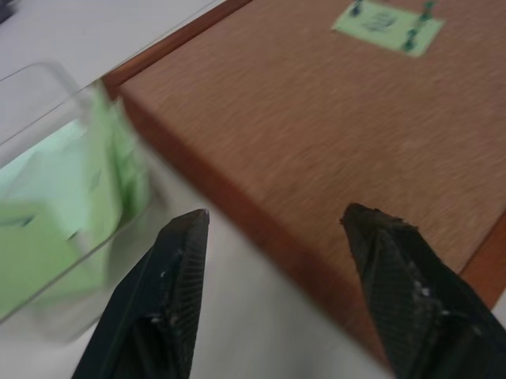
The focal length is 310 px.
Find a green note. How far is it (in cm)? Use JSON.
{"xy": [383, 25], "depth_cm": 26.6}
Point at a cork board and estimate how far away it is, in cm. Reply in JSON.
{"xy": [310, 118], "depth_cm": 22.1}
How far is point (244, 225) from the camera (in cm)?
18.5
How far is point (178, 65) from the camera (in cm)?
26.3
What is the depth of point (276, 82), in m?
0.243
